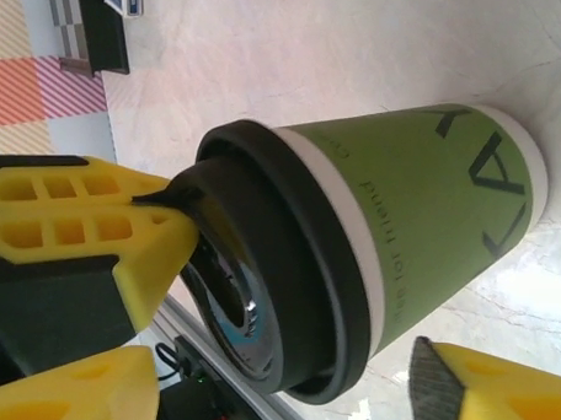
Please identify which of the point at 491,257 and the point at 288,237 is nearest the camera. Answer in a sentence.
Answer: From the camera's viewpoint, the closer of the point at 491,257 and the point at 288,237 is the point at 288,237.
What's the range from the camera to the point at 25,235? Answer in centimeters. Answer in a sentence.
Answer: From where the picture was taken, the point at 25,235 is about 13.1cm away.
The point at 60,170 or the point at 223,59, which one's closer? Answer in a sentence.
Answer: Between the point at 223,59 and the point at 60,170, the one that comes first in depth is the point at 60,170.
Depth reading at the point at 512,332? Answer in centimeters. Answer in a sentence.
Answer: The point at 512,332 appears at a camera distance of 21.3cm.
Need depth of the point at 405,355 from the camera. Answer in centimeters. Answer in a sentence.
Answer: Looking through the camera, the point at 405,355 is about 27.6cm away.
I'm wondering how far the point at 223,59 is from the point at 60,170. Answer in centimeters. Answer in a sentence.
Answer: Between the point at 60,170 and the point at 223,59, the distance is 23.9cm.
